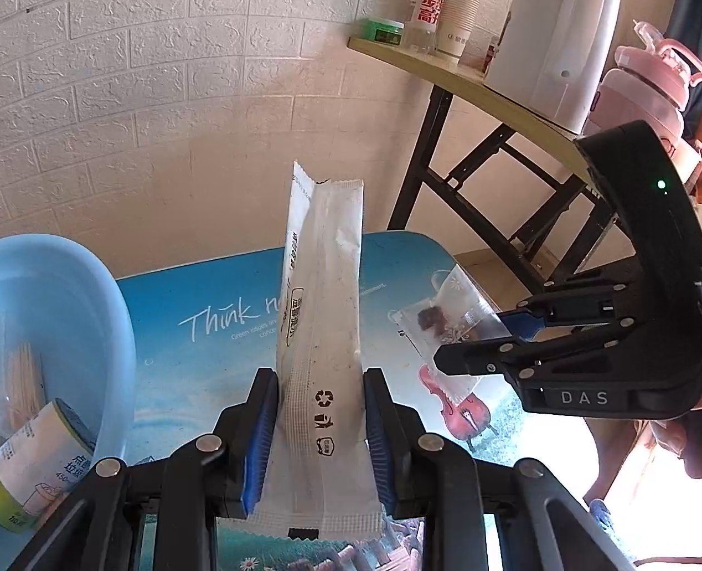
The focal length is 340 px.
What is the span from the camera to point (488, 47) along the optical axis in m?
0.601

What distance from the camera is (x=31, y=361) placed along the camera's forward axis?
16.6 centimetres

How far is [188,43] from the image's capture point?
1.296ft

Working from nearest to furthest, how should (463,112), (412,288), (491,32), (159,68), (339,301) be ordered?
(339,301)
(412,288)
(159,68)
(491,32)
(463,112)

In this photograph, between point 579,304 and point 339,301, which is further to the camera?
point 579,304

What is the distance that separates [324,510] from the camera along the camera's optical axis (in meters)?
0.091

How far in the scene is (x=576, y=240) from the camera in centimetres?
40.2

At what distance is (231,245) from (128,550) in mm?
746

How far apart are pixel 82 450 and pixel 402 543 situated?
199 millimetres

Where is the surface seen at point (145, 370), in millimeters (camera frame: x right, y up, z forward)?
(-152, -64, 215)

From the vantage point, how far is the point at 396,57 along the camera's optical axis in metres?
0.428

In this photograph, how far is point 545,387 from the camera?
113 millimetres

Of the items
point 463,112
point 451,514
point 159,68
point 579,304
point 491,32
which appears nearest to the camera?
point 451,514

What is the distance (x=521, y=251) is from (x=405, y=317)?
0.414 m

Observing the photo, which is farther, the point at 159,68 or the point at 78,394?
the point at 159,68

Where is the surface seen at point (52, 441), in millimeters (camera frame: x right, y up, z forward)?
(-161, -86, 117)

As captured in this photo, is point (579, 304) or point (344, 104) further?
point (344, 104)

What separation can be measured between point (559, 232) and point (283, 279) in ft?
5.044

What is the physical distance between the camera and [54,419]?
12.4 centimetres

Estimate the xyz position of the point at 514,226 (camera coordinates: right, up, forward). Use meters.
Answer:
(0.674, 0.242, 1.275)

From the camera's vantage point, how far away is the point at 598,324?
16.0 centimetres

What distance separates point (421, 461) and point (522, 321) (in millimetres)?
140

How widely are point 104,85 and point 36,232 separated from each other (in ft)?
1.075
